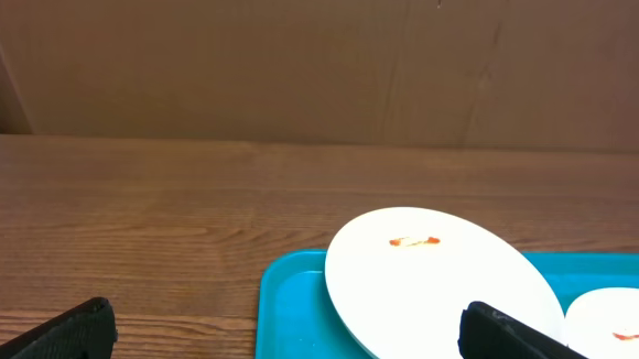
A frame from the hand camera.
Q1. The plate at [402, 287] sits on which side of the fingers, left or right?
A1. Easy: right.

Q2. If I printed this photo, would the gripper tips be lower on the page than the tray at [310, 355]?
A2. No.

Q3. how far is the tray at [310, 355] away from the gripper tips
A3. Around 19.4 centimeters to the tray at [310, 355].

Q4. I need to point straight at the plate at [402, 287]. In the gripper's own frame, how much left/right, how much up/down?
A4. Move the gripper 10.3 centimeters right and 14.7 centimeters down.

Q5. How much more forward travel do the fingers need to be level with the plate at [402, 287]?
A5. Approximately 17.8 centimeters.

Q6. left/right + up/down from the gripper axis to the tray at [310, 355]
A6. To line the gripper up with the tray at [310, 355] in its own frame, it should move 1.7 centimeters right and 15.6 centimeters down.

